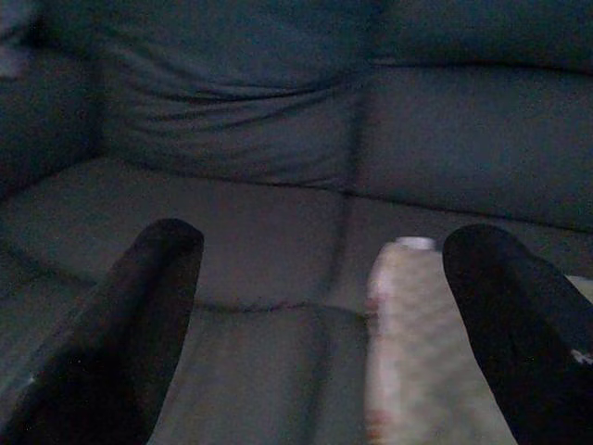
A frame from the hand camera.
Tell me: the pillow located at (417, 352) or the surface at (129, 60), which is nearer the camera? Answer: pillow located at (417, 352)
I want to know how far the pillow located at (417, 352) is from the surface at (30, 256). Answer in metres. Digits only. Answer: 0.525
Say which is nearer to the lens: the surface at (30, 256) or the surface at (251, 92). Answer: surface at (30, 256)
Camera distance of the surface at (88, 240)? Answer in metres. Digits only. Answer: 0.548
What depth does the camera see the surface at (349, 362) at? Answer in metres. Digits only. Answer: 0.419
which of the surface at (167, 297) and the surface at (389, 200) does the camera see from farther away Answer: surface at (389, 200)
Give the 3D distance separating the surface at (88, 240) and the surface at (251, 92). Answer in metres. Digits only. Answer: 0.344
